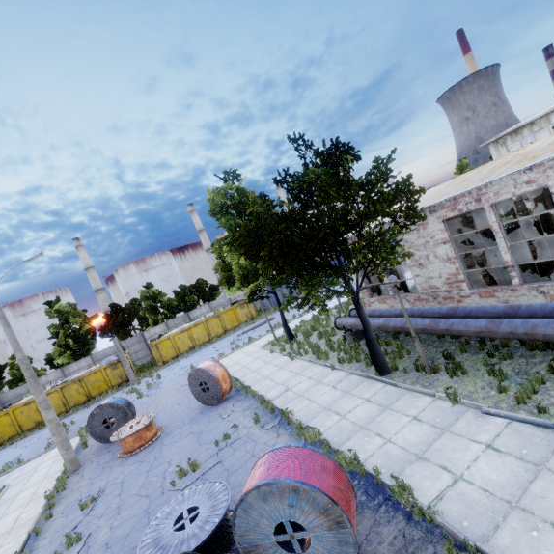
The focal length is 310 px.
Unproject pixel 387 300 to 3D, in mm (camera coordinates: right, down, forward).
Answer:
(6189, 1333, 17062)

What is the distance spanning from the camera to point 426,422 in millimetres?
7867

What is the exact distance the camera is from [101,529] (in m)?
9.42

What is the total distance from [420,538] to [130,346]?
3841 cm

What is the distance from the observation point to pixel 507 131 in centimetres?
2737

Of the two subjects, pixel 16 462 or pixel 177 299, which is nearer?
pixel 16 462

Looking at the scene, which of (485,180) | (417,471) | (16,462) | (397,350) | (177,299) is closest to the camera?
(417,471)

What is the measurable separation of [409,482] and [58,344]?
42055mm

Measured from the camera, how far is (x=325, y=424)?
31.9 ft

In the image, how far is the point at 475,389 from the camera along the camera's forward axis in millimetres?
8267

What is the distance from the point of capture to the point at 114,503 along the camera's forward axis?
1053 cm

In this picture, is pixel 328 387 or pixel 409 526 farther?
pixel 328 387

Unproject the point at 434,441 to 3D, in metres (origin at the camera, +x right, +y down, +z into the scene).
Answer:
(3.70, 3.86, 7.13)

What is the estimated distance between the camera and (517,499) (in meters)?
5.13

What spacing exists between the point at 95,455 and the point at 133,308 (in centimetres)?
2965

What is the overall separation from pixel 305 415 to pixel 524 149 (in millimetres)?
14473

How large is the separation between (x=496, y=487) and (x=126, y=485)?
38.1 feet

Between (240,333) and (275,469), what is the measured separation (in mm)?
25251

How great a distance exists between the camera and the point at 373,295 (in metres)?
18.4

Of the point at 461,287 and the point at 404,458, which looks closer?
the point at 404,458

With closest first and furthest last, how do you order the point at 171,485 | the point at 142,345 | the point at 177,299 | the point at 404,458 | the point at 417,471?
the point at 417,471 → the point at 404,458 → the point at 171,485 → the point at 142,345 → the point at 177,299

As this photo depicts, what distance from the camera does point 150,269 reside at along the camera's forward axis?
67371 mm

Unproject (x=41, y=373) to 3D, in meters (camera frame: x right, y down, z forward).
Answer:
(-32.30, 13.19, 43.54)
